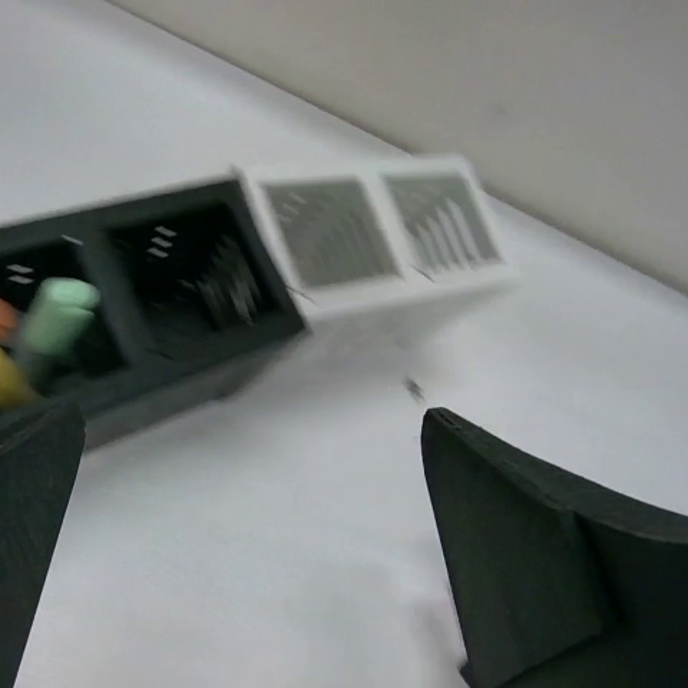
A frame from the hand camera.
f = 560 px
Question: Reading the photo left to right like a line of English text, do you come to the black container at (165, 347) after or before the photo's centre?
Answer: before

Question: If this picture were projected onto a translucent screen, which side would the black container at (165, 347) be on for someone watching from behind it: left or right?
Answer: right

